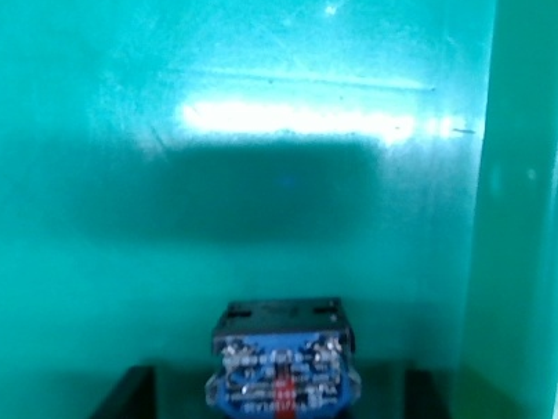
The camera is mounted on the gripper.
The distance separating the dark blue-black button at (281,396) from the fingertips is 4 centimetres.
